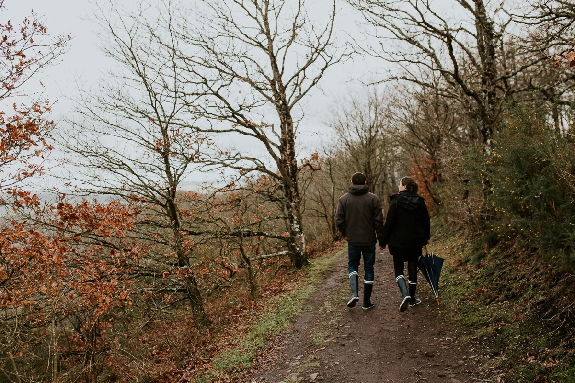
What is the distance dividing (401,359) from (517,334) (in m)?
1.41

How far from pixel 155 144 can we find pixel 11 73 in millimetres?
3212

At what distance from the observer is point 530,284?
16.8ft

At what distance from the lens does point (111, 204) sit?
26.6 ft

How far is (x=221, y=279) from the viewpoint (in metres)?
10.8

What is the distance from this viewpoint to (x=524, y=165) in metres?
5.30

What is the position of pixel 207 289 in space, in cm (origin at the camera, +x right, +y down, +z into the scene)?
(-231, 282, 1062)

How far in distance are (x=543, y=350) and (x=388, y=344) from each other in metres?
1.97

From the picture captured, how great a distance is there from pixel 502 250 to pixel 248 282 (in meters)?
7.14

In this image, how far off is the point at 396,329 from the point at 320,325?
4.58 feet

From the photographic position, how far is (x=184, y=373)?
6648 millimetres

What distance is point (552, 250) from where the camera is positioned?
468cm

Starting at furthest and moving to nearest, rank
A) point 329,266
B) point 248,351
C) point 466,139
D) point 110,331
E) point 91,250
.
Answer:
point 466,139 > point 329,266 > point 110,331 > point 91,250 > point 248,351

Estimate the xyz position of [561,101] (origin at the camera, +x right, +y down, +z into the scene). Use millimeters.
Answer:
(4240, -1391, 5703)

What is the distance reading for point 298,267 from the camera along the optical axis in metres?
12.4

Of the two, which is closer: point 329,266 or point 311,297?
point 311,297

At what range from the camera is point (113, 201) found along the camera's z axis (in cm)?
839

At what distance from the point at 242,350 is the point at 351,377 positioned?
2228 mm

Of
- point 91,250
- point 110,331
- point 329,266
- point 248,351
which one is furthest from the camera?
point 329,266

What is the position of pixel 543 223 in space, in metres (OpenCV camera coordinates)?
(3.48, 0.44, 5.02)

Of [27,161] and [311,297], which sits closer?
[27,161]

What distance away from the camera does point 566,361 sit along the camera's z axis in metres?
3.52
